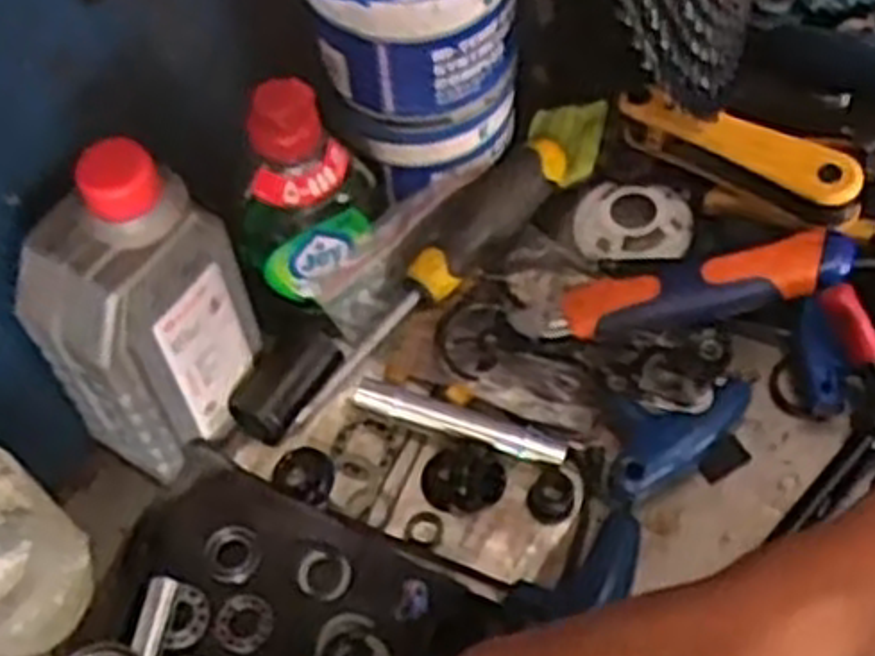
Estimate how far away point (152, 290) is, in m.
0.509
